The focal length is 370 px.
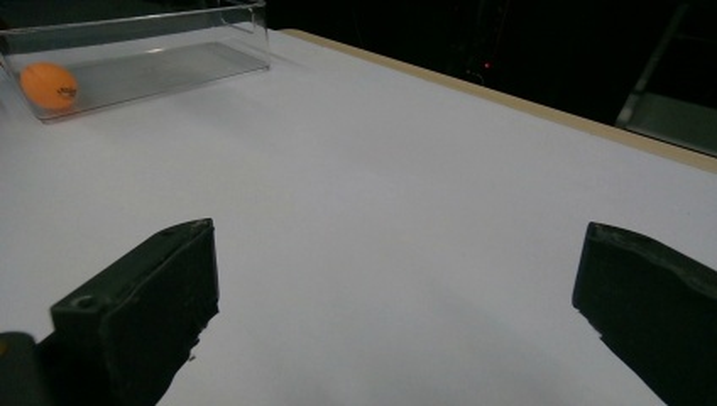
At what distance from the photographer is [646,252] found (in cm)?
7.5

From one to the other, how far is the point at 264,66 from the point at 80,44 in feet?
0.66

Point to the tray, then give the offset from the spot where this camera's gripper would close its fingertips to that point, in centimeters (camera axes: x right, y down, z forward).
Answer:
(169, 51), offset (-20.5, -16.5, 27.0)

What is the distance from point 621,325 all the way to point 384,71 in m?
0.46

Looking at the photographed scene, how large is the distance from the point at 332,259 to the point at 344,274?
0.01 metres

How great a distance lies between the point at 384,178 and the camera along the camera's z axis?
0.29 metres

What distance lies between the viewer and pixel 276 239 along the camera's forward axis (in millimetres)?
231

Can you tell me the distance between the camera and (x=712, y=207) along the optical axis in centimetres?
27.6

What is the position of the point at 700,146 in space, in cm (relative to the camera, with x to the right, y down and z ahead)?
(133.7, -21.9, 142.4)

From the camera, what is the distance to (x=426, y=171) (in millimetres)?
299

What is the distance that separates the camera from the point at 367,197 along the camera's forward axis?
0.27 metres

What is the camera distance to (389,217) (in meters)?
0.25

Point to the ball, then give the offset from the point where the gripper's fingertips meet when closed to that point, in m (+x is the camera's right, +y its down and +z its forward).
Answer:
(49, 83), offset (-0.286, -0.114, 0.216)

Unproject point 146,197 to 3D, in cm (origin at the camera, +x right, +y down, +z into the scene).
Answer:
(-15.0, -0.4, 25.9)

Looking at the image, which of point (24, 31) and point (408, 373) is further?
point (24, 31)

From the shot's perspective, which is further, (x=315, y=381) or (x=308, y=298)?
(x=308, y=298)

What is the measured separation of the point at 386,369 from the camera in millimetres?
166

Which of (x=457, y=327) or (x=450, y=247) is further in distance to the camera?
(x=450, y=247)

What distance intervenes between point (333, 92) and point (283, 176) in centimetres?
18.0
